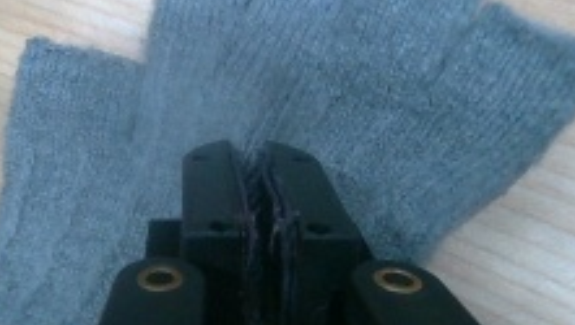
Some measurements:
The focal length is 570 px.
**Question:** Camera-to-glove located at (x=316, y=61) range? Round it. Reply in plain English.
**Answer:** Looking through the camera, the glove located at (x=316, y=61) is about 10 centimetres away.

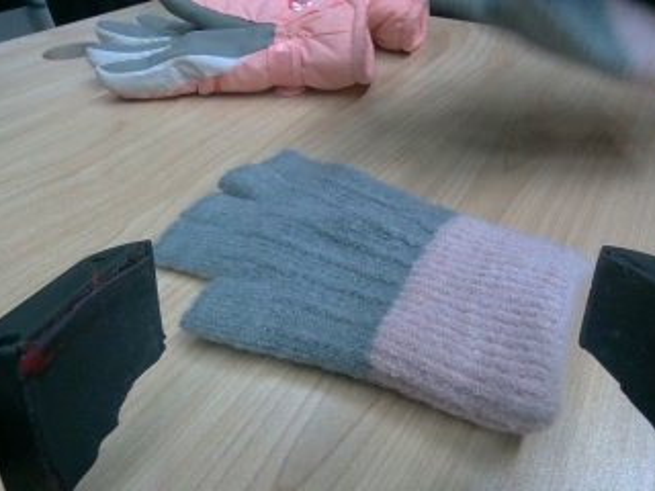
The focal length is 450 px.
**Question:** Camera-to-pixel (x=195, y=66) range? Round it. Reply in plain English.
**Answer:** Looking through the camera, pixel (x=195, y=66) is about 29 centimetres away.

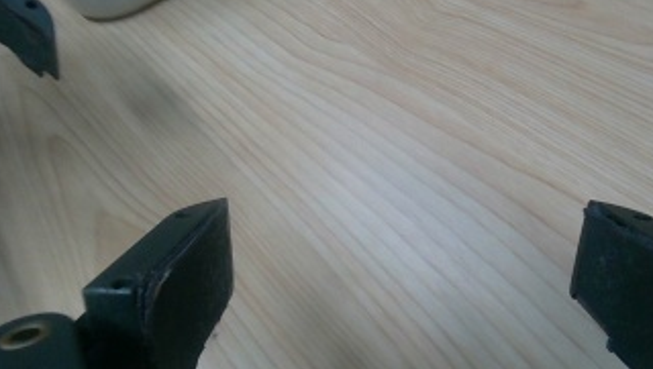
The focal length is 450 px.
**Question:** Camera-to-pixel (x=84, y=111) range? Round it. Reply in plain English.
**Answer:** Looking through the camera, pixel (x=84, y=111) is about 22 centimetres away.

